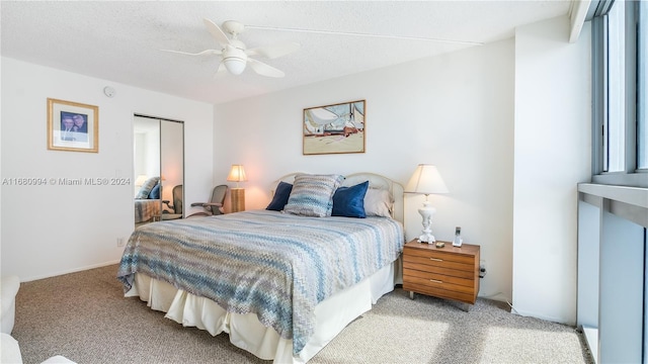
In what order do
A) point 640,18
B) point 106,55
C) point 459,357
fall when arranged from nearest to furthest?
point 640,18 → point 459,357 → point 106,55

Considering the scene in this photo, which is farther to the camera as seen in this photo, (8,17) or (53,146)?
(53,146)

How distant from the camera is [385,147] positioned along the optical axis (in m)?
3.49

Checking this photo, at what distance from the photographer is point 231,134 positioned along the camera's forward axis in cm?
504

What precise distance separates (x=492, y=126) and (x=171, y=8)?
9.69 feet

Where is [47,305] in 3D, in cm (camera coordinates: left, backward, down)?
(250, -268, 112)

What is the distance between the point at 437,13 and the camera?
7.67 feet

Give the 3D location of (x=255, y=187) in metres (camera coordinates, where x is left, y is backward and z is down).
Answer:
(1.09, -4.73, 0.09)

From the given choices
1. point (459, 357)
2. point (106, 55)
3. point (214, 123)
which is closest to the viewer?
point (459, 357)

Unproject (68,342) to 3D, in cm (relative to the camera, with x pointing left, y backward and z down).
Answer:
(181, -210, 114)

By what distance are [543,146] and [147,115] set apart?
16.1ft

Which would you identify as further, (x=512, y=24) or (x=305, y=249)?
(x=512, y=24)

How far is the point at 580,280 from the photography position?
231 centimetres

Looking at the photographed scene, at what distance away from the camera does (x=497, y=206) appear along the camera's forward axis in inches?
112

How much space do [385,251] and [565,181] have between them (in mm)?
1571

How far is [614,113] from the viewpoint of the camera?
207 cm

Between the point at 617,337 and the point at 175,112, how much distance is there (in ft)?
17.8

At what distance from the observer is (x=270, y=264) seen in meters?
1.80

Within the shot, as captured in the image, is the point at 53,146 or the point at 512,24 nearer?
the point at 512,24

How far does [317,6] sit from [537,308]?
301 centimetres

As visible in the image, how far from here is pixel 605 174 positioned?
203cm

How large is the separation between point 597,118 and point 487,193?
3.28 ft

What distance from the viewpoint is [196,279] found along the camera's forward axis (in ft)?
7.00
